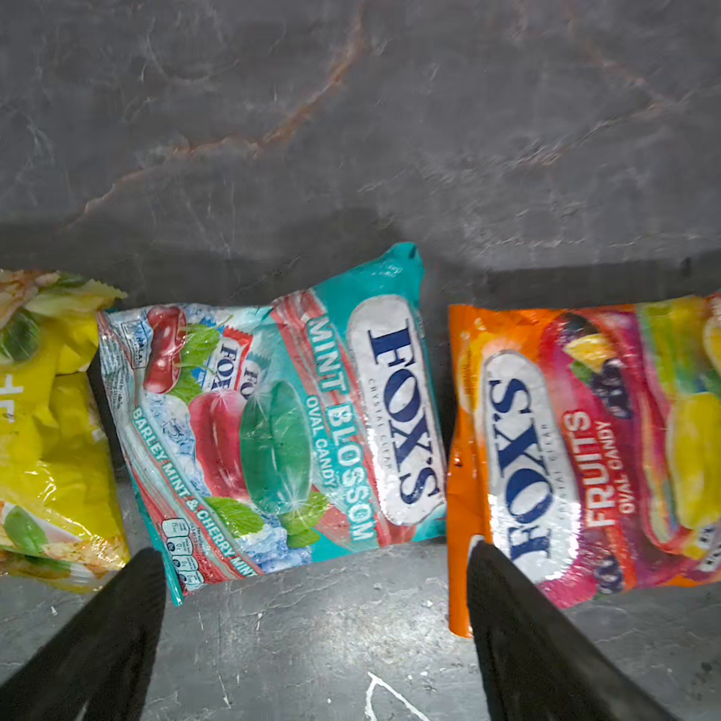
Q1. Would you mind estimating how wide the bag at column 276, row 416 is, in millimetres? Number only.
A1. 136

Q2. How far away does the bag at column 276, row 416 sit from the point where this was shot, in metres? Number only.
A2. 0.173

